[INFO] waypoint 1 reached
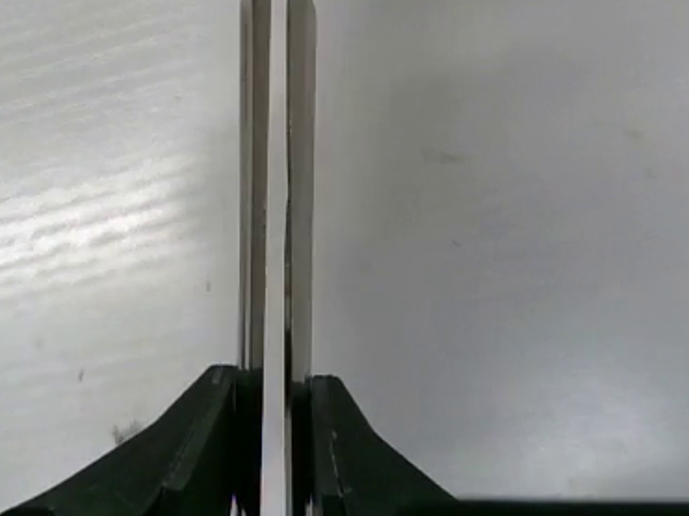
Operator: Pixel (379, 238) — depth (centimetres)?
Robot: 19.6
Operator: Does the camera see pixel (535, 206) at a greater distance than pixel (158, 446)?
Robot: yes
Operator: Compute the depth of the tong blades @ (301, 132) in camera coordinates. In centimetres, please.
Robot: 18.9
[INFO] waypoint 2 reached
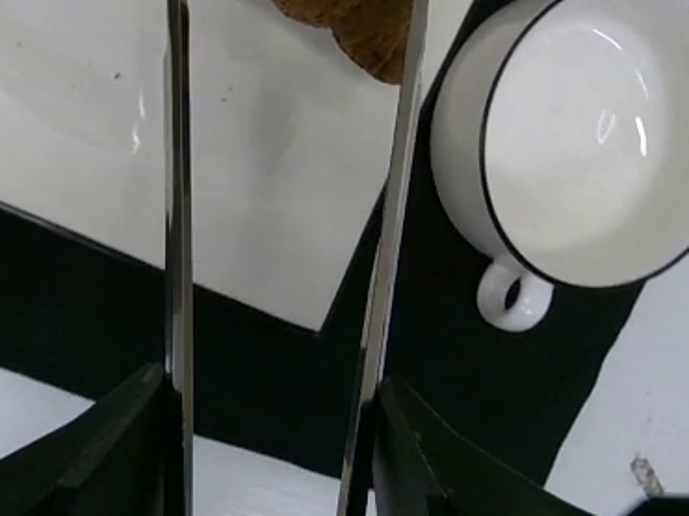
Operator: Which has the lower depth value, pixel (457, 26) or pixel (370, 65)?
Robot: pixel (370, 65)
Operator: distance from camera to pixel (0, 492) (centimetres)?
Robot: 8.0
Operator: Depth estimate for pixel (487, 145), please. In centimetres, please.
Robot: 29.2
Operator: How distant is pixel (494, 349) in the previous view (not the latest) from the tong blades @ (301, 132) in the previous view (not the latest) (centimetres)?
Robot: 8.0
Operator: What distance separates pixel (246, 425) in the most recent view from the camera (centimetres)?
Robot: 28.5
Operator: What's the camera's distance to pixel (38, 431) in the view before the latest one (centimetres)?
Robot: 19.7
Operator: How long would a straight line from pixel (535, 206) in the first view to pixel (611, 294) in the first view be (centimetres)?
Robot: 3.4
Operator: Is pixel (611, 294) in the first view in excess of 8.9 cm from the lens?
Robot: yes
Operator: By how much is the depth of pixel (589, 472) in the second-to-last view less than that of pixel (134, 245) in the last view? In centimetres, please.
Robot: 3.7
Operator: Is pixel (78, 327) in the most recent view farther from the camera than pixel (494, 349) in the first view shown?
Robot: yes
